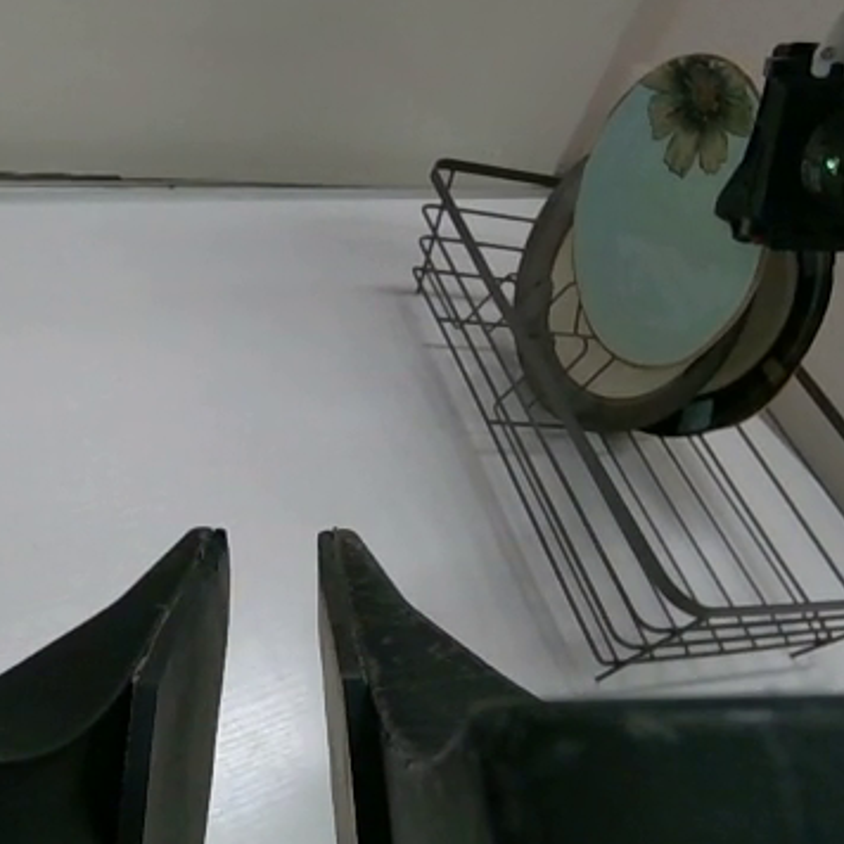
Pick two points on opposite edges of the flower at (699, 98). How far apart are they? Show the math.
Actual size ≈ 8.1 cm
Endpoints: (691, 55), (714, 171)
Size in the image = sqrt((714 - 691)^2 + (171 - 55)^2) = 118 px
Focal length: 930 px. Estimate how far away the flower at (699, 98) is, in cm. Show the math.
Depth = focal length * actual size / size in the image = 930 * 8.1 / 118 = 63.8 cm
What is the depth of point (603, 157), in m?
0.682
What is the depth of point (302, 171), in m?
0.865
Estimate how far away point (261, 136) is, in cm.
81.4
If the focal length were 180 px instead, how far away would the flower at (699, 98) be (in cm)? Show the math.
Depth = focal length * actual size / size in the image = 180 * 8.1 / 118 = 12.4 cm
